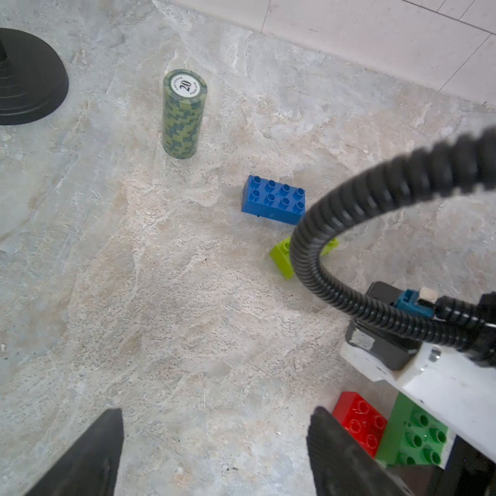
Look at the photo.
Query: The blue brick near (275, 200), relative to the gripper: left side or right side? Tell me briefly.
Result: right
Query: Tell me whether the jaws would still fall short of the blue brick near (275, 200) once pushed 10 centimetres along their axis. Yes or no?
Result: yes
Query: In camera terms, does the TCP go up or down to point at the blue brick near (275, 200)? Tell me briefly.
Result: I'd say up.
